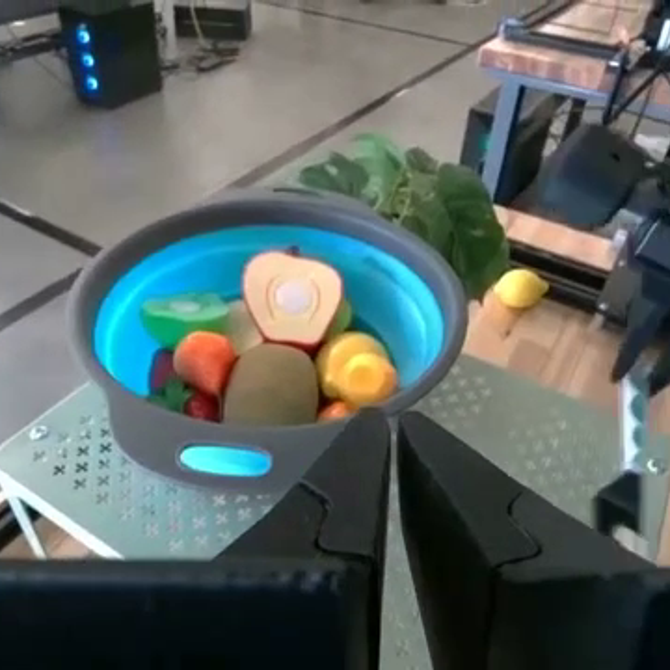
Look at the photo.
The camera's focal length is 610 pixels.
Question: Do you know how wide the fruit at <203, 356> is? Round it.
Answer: Around 1 in, I'd say.

